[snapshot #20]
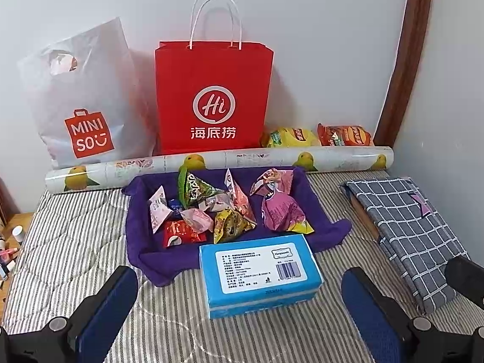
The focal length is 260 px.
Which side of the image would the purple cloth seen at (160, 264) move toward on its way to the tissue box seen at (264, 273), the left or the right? Right.
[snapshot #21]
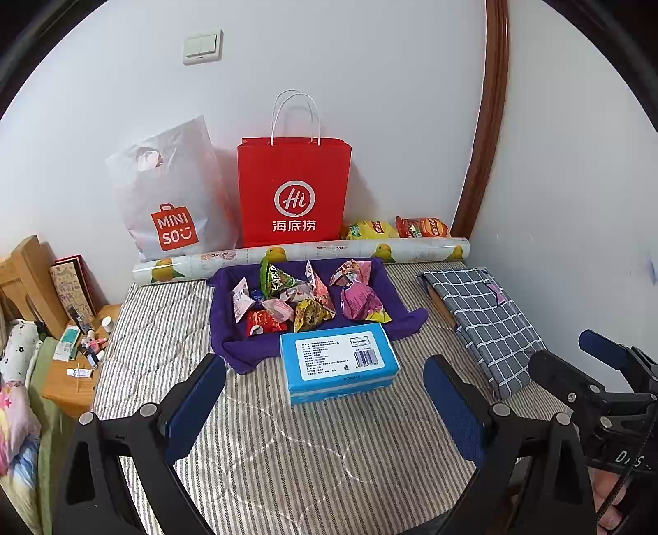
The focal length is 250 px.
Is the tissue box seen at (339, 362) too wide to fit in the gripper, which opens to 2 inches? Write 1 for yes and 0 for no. 1
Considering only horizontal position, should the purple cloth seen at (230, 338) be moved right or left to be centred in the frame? Right.
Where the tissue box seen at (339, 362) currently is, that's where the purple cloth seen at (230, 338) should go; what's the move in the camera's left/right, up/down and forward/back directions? 6.5 inches right, 0.9 inches down, 1.5 inches back.
